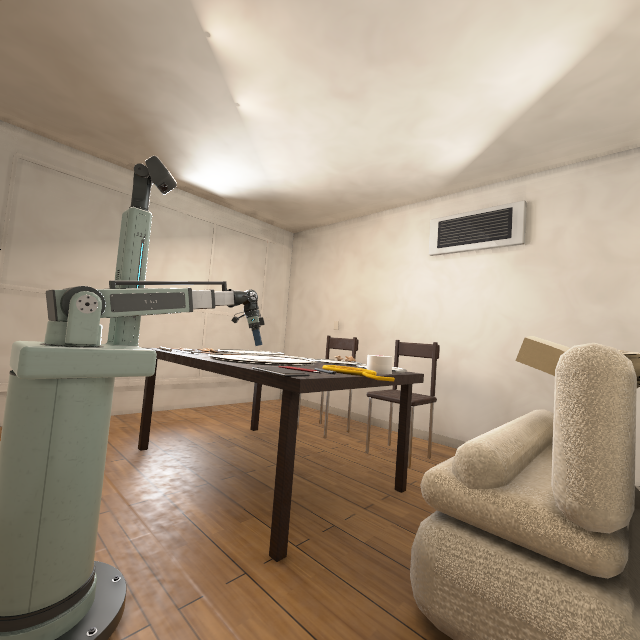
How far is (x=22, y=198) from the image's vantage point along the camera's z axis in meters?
2.91

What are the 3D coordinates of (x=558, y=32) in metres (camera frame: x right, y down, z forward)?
(1.215, -1.464, 1.684)

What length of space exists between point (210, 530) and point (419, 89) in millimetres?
2801

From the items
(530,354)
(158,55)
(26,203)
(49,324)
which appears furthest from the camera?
(26,203)

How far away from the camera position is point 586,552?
877 millimetres

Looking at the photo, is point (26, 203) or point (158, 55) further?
point (26, 203)

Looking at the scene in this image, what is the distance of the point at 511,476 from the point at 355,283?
3.29 m

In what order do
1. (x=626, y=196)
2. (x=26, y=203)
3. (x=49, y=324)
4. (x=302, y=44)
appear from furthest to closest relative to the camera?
(x=26, y=203)
(x=626, y=196)
(x=302, y=44)
(x=49, y=324)

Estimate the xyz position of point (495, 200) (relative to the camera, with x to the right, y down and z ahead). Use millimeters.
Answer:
(1696, -1155, 3195)

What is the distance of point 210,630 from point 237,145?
3162mm

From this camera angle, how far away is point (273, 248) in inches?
194.57

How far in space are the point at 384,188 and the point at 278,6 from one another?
2054mm

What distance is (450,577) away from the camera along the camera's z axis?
1034 millimetres

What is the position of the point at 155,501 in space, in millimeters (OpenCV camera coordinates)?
(-899, 992, 1808)

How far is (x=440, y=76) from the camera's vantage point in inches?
79.18

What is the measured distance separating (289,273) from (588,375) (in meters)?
4.54

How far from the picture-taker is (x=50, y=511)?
93.5cm

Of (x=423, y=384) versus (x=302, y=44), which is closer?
(x=302, y=44)

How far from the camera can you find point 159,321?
376.9 cm

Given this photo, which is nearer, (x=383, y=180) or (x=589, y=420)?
(x=589, y=420)

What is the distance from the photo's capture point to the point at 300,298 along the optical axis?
195.62 inches

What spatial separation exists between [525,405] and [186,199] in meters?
4.18

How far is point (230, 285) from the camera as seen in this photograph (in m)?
4.42
